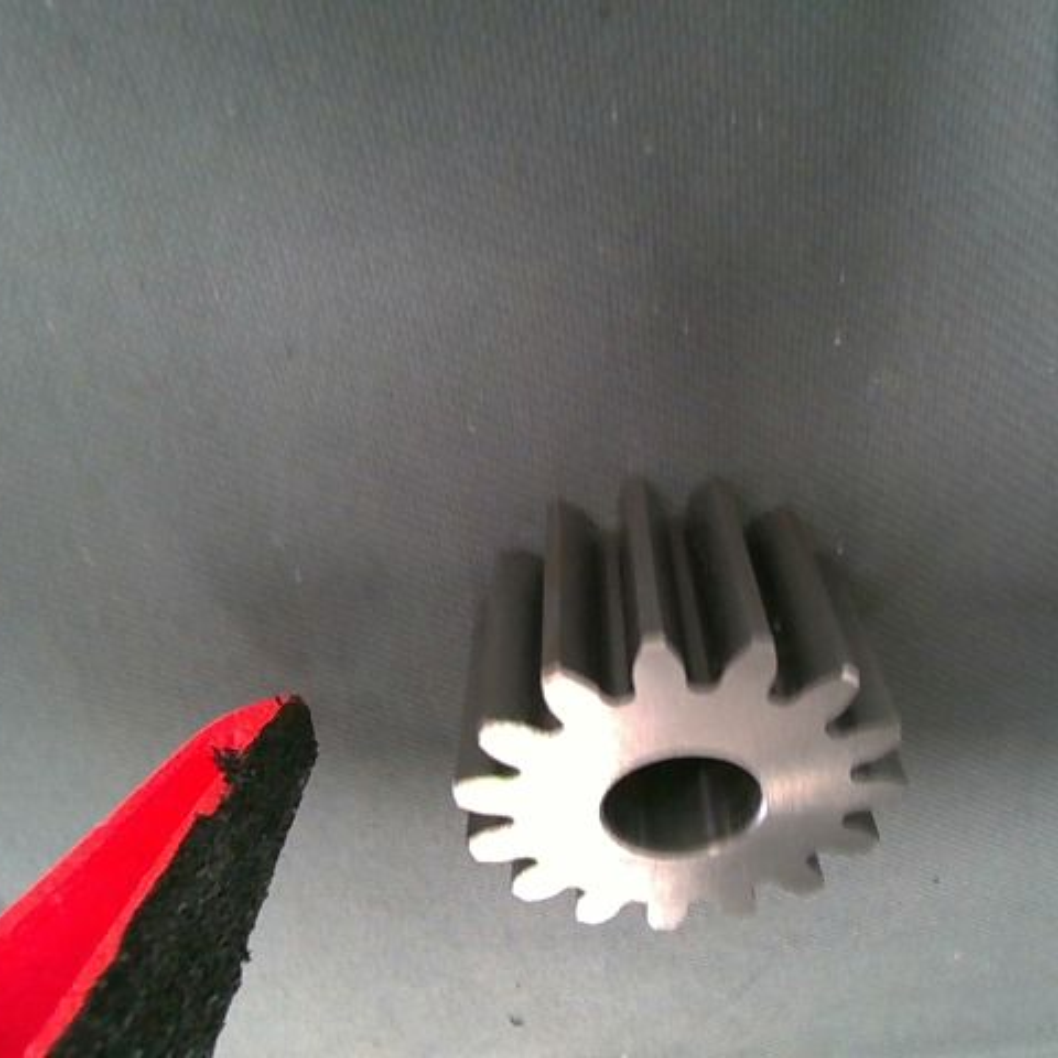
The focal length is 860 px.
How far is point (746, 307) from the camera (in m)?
0.077
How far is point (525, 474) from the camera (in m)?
0.087
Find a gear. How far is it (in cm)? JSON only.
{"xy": [673, 739], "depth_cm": 7.3}
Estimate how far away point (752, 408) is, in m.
0.084
